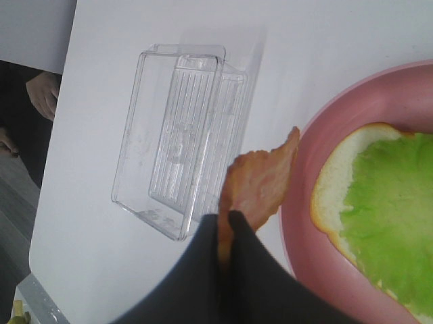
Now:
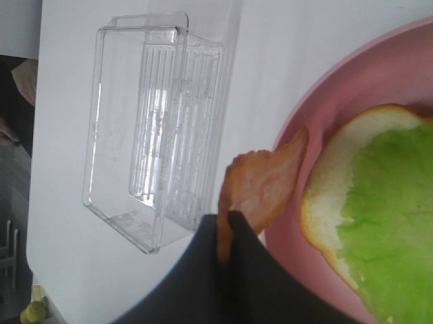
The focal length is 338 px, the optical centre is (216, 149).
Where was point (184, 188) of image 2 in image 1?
[204, 190]
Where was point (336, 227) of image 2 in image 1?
[339, 213]
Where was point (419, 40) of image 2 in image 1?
[402, 78]
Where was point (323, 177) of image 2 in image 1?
[329, 175]
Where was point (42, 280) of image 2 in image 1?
[48, 280]
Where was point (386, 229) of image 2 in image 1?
[377, 212]
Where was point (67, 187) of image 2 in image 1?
[85, 191]
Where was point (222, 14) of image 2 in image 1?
[247, 48]
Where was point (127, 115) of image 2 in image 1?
[154, 126]
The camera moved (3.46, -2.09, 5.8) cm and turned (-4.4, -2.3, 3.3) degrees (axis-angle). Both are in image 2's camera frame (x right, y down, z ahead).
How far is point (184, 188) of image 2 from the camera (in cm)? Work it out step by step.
Same point in image 1: (204, 190)
Lens distortion: small
With the camera's turn undone = (204, 190) rotated by (4.4, 2.3, -3.3) degrees = (219, 164)
Disparity in x = 219 − 184 = 35 px
Pixels from centre = 219 − 216 = 3 px
Depth = (focal length × move right − pixels from centre × move ahead) ÷ disparity = (338 × 3.46 − 3 × 5.8) ÷ 35 = (1169.48 − 17.4) ÷ 35 = 1152.08 ÷ 35 = 32.9 cm
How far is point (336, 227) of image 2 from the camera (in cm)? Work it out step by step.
Same point in image 1: (339, 213)
Lens distortion: small
With the camera's turn undone = (339, 213) rotated by (4.4, 2.3, -3.3) degrees = (356, 180)
Disparity in y = 180 − 227 = -47 px
Pixels from centre = 180 − 149 = 31 px
Depth = (focal length × move down − pixels from centre × move ahead) ÷ disparity = (338 × (-2.09) − 31 × 5.8) ÷ (-47) = (-706.42 − 179.8) ÷ (-47) = -886.22 ÷ (-47) = 18.9 cm
